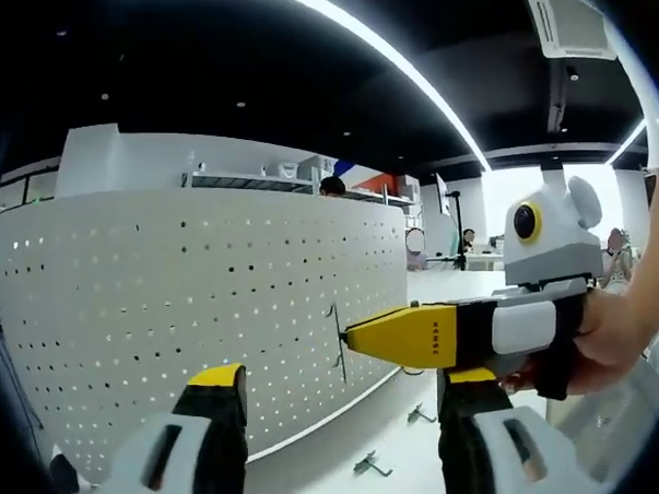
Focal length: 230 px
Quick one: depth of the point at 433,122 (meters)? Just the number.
2.959
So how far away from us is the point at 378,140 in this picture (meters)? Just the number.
3.443
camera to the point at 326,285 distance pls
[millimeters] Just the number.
331
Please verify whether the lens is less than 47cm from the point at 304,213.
yes
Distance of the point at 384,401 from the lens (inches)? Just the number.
14.2
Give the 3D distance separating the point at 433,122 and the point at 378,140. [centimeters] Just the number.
95.2
